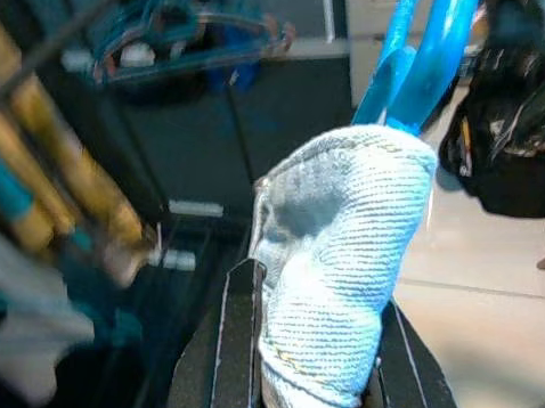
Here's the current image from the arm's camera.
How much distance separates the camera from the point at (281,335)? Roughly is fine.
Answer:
7 cm
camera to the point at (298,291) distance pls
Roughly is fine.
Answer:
7 cm
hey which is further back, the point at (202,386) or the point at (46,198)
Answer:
The point at (46,198)
